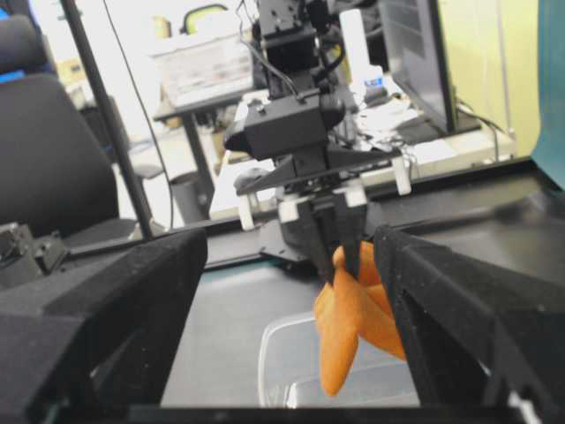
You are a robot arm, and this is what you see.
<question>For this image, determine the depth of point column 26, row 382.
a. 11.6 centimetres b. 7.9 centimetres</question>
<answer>b. 7.9 centimetres</answer>
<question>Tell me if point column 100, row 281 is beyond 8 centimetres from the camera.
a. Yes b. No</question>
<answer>a. Yes</answer>
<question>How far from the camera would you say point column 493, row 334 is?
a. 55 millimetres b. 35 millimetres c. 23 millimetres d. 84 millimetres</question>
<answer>d. 84 millimetres</answer>
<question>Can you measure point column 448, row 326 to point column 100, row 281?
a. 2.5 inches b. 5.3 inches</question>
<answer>a. 2.5 inches</answer>
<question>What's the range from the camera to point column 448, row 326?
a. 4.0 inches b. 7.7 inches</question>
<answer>a. 4.0 inches</answer>
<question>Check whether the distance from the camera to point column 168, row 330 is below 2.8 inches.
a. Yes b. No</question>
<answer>b. No</answer>
